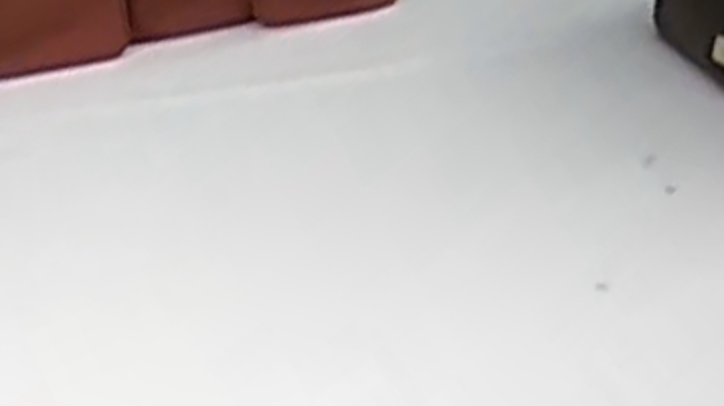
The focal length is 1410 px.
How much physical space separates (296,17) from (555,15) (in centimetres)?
20.2

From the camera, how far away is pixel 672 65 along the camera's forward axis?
0.935 m

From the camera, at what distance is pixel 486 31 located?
106.0 centimetres

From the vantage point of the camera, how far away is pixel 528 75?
0.993 m

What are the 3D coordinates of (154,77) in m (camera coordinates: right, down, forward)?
(-0.159, -0.096, 1.080)

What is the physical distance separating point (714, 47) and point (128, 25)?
16.97 inches

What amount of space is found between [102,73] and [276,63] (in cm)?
13.4

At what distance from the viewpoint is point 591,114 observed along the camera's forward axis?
0.934 meters

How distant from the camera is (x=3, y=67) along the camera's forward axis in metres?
1.036

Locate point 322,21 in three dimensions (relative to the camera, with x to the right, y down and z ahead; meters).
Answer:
(-0.031, -0.145, 1.122)

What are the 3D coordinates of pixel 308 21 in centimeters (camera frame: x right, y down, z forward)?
(-4.2, -14.3, 110.4)

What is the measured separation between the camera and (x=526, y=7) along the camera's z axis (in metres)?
1.069

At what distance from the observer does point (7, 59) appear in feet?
3.392

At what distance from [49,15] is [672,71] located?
44.4cm

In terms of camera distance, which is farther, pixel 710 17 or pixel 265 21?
pixel 265 21

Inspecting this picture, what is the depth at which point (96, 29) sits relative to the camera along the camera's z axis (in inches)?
41.17

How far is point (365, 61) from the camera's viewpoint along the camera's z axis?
42.35 inches

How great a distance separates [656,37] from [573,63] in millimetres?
59

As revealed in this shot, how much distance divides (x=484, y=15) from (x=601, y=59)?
5.69 inches
